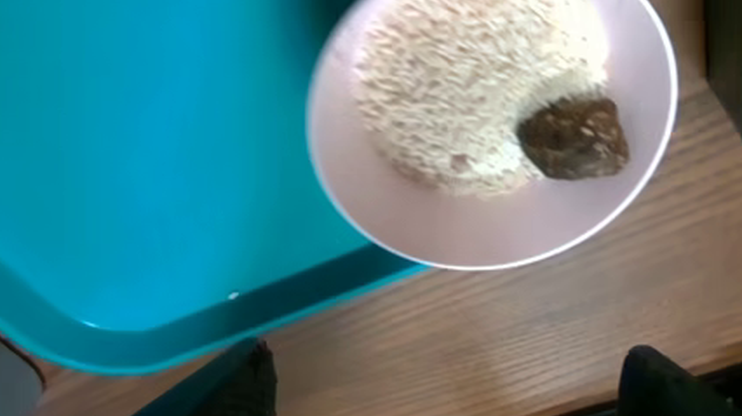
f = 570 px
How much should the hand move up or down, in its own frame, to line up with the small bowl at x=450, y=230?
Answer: down by 1.9 in
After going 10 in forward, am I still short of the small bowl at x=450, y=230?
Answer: no
